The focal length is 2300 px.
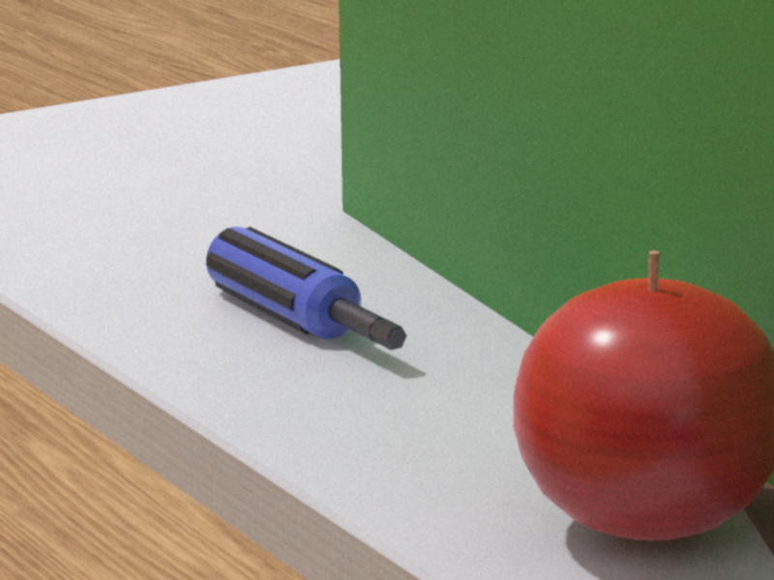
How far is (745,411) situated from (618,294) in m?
0.04

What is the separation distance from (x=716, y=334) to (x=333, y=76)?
1.765ft

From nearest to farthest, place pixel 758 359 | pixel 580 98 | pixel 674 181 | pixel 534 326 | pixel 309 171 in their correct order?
pixel 758 359 → pixel 674 181 → pixel 580 98 → pixel 534 326 → pixel 309 171

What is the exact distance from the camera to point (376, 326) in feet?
2.38

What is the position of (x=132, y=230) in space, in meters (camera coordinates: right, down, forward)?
(-0.096, -0.022, 0.868)

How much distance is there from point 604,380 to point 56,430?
7.455 feet

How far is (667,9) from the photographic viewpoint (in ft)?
2.13

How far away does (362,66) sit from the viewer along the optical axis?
85.0 centimetres

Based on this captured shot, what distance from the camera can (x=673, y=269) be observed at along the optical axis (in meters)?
0.67

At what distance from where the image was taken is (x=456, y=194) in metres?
0.79

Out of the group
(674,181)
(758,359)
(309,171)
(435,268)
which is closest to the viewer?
(758,359)

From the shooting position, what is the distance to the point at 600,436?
1.870 ft

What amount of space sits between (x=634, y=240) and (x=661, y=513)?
0.13 metres

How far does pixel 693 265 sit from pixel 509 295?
0.396 ft

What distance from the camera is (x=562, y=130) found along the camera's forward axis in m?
0.71

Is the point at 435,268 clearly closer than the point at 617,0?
No

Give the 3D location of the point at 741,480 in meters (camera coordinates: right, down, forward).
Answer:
(0.089, 0.048, 0.578)

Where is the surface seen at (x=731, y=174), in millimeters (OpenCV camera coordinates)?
(94, -32, 630)

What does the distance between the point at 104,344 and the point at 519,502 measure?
0.593 ft

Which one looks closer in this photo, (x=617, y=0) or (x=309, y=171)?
(x=617, y=0)

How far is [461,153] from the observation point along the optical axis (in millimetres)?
784

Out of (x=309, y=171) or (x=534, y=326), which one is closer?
(x=534, y=326)

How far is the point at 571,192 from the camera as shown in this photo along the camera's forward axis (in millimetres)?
716
